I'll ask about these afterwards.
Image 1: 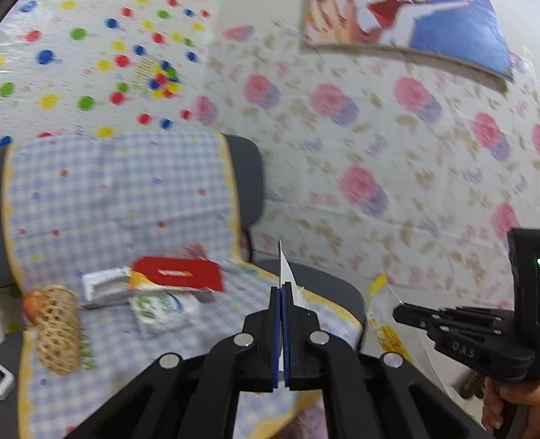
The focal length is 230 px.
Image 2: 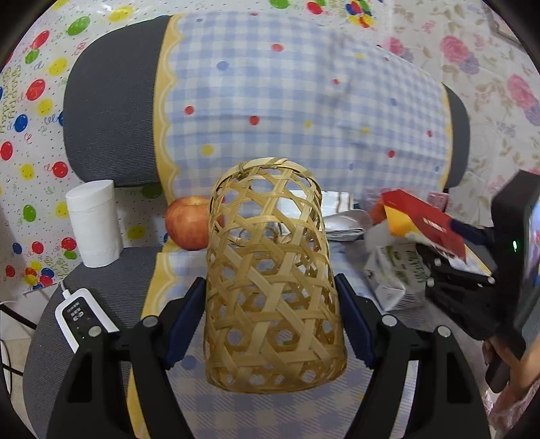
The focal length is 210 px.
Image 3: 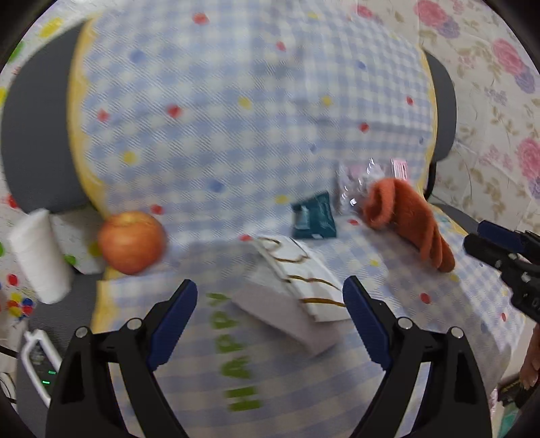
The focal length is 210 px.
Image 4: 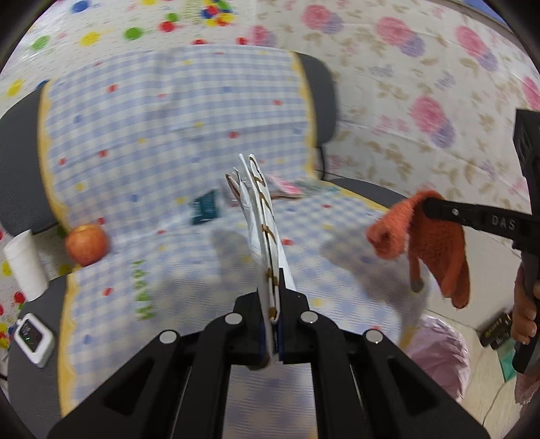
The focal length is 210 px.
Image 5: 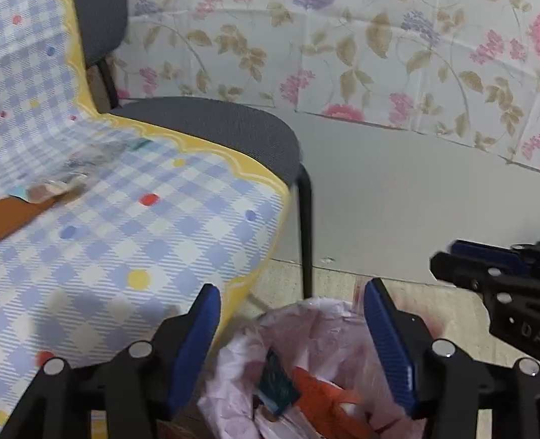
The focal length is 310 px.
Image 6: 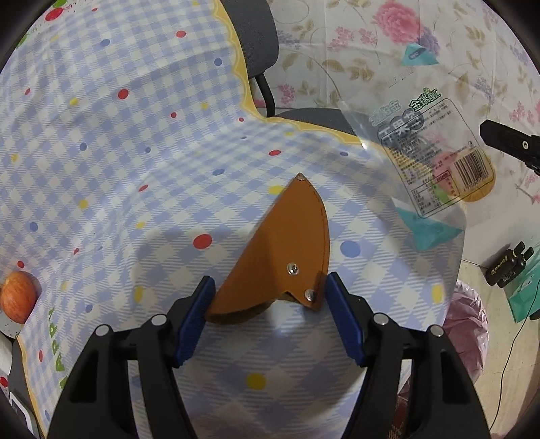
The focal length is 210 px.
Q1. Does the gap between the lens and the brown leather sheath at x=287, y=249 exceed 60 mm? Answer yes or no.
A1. yes

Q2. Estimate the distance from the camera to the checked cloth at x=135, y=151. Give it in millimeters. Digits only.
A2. 244

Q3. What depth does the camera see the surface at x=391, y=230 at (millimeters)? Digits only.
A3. 147

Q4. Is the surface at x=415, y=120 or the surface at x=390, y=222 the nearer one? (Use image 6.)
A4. surface at x=415, y=120

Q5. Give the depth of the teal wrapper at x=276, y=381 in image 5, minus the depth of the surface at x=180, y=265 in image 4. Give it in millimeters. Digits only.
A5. 133

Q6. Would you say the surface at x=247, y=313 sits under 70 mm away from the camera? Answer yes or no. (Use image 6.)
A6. no

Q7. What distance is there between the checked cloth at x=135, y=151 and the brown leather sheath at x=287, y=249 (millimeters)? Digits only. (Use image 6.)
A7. 267

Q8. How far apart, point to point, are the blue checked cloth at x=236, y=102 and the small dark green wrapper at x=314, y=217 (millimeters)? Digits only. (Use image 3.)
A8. 168

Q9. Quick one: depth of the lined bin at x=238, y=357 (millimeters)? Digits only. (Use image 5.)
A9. 329

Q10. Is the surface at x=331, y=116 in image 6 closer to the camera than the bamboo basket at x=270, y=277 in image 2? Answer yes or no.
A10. no

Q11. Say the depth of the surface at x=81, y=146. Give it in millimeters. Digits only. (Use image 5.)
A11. 328

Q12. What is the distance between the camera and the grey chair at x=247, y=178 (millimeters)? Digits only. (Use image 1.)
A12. 646

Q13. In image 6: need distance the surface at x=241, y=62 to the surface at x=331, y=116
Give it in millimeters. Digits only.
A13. 184

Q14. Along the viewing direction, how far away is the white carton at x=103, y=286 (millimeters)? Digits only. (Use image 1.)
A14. 353

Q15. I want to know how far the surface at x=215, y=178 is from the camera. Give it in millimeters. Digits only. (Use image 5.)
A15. 261

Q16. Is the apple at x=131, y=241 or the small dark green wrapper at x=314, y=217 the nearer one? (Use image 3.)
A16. apple

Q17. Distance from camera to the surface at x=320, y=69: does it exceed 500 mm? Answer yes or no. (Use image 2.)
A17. no

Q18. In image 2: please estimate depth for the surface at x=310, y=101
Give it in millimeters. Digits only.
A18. 236

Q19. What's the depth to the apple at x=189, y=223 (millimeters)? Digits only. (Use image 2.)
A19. 240

